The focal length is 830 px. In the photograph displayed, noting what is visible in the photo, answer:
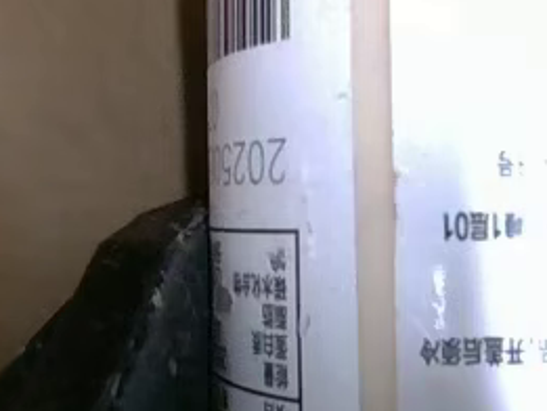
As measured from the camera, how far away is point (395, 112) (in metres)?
0.071

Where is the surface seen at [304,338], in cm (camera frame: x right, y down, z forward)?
(0.3, 1.2, 7.5)

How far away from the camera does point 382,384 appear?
71 mm

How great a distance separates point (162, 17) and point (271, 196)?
0.136 ft

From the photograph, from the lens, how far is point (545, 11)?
2.72 inches

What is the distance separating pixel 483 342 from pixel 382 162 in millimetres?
17

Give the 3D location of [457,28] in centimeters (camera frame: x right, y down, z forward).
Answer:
(1.6, -1.5, 7.0)

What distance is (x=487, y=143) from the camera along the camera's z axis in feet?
0.226

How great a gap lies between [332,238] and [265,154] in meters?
0.012

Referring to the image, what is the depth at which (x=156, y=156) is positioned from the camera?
0.108m

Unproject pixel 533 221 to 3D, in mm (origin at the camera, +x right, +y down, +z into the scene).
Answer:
(22, 1, 68)

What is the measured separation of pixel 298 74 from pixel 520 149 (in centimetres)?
2.2

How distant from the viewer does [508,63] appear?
6.9cm

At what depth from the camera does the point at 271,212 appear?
0.079 meters

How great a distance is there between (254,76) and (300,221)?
0.016 m

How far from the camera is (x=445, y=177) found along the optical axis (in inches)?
2.73

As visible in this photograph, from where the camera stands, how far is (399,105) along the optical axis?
7.1 centimetres

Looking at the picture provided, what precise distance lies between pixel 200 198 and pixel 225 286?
15 millimetres
